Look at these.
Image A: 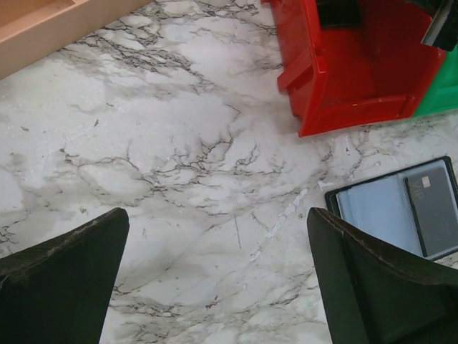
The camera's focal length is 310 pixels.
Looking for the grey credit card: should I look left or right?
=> right
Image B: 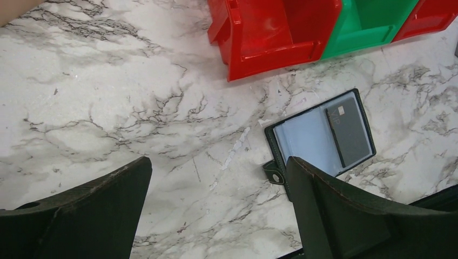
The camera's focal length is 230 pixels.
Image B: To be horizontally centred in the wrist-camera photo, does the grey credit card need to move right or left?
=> left
